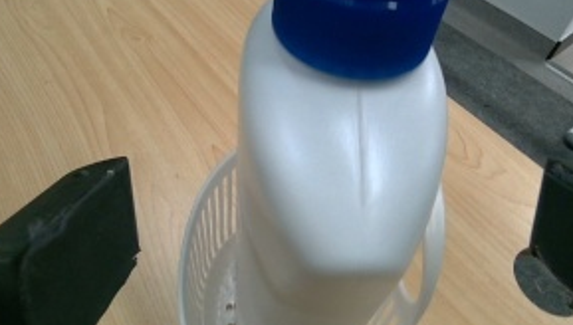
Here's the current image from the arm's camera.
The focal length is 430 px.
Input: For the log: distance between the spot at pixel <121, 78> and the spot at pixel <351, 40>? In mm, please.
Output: 342 millimeters.
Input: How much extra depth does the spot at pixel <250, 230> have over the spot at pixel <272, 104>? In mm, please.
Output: 27 millimeters.
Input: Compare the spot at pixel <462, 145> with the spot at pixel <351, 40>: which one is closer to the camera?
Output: The spot at pixel <351, 40>.
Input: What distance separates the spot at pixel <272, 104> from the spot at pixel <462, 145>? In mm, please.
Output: 310 millimeters.
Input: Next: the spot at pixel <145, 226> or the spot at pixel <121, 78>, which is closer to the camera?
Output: The spot at pixel <145, 226>.
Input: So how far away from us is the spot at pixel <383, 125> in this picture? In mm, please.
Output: 87 millimeters.
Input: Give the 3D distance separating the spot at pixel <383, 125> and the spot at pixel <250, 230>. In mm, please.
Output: 49 millimeters.
